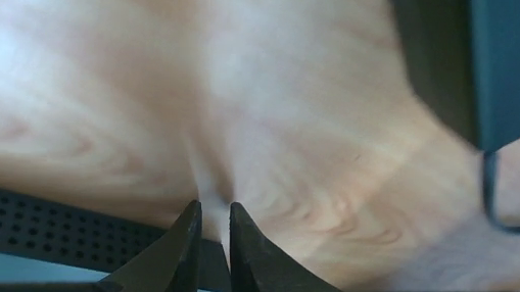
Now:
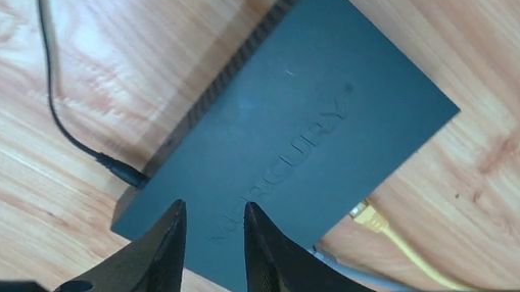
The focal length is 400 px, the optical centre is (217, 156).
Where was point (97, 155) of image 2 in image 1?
out of view
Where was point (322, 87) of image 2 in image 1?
out of view
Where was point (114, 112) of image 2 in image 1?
out of view
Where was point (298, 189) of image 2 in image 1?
out of view
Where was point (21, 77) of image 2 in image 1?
out of view
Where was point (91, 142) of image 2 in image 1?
out of view
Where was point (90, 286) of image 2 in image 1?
on the gripper
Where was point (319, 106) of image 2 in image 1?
out of view
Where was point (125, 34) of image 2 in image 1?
out of view
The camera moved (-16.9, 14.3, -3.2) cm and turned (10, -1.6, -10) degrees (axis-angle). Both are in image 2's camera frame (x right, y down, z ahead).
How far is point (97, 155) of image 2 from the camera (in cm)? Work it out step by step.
Same point in image 1: out of view, so can't triangulate
Depth by eye: about 21.3 cm
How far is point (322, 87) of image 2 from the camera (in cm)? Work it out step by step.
Same point in image 1: out of view, so can't triangulate
Depth by eye: about 17.8 cm
